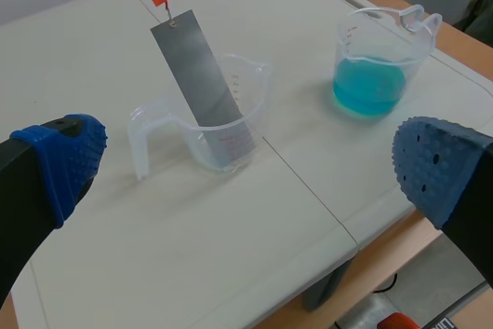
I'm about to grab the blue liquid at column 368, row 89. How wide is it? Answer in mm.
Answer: 71 mm.
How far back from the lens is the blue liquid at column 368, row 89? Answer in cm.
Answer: 37.5 cm.
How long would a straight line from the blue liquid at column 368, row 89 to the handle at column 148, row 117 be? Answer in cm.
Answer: 22.5 cm.
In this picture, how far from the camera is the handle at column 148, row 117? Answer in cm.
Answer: 33.1 cm.
